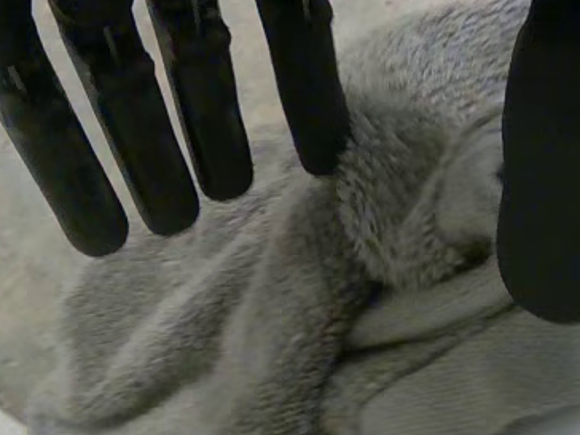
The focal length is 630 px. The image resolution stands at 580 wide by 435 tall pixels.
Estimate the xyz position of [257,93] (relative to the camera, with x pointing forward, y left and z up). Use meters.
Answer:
(0.470, 0.024, 0.090)

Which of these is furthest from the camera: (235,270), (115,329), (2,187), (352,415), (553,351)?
(2,187)

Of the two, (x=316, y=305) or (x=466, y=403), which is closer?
(x=466, y=403)

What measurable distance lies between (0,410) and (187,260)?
257 millimetres

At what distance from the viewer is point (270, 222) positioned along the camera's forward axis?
177 millimetres

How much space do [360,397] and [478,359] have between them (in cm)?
3.0

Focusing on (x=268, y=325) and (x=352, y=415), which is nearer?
(x=352, y=415)

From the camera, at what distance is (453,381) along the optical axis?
0.12 metres

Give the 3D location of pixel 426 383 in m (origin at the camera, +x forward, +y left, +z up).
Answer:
(0.126, -0.028, -0.034)

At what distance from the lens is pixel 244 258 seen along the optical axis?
0.625 ft

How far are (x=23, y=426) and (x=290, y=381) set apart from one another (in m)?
0.33

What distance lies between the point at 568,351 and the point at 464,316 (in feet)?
0.07

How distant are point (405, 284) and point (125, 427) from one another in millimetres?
133

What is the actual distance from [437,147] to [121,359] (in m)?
0.14

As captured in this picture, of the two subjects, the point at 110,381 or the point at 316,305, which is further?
the point at 110,381

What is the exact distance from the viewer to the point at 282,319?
0.16m

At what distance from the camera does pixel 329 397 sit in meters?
0.15

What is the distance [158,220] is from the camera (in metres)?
0.14

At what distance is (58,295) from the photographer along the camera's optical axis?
1.408ft

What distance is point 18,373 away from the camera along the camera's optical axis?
0.42m

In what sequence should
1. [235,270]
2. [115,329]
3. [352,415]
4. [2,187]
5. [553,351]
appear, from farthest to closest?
1. [2,187]
2. [115,329]
3. [235,270]
4. [352,415]
5. [553,351]

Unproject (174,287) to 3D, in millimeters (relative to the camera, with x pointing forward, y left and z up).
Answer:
(229, 43, -26)

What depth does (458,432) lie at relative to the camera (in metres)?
0.12
